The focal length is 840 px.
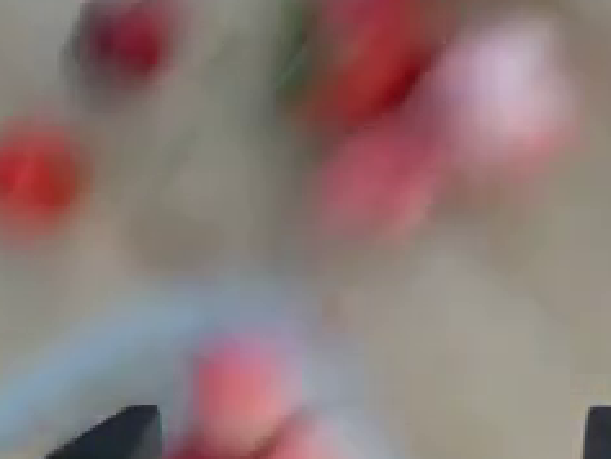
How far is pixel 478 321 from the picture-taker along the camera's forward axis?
0.678ft

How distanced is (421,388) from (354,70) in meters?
0.083

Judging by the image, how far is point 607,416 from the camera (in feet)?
0.334

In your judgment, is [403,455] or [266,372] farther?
[403,455]

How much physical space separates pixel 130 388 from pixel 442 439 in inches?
3.32

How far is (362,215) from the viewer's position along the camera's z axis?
0.682 ft

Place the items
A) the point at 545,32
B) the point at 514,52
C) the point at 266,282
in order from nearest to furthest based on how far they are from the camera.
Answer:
the point at 514,52, the point at 545,32, the point at 266,282

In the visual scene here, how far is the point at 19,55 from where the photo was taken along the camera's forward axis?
219mm

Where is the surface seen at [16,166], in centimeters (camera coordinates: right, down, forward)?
(-6.9, -1.5, 20.5)

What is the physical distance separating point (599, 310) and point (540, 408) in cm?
2.9

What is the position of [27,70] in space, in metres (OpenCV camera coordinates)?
(-0.071, -0.040, 0.219)

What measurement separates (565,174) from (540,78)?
0.113 feet

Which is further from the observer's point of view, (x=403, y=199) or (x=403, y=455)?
(x=403, y=455)

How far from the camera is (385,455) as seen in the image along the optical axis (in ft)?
0.709

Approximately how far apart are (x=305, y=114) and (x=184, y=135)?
0.102ft

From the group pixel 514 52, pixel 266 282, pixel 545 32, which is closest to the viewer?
pixel 514 52

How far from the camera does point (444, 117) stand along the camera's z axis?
0.590 feet

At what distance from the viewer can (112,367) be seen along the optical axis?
0.742ft

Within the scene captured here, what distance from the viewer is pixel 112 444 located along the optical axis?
0.090 meters

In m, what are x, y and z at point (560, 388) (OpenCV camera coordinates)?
(0.063, 0.039, 0.205)

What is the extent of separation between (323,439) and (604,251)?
80 mm

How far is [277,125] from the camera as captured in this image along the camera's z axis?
0.209m

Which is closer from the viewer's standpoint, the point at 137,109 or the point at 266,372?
the point at 266,372
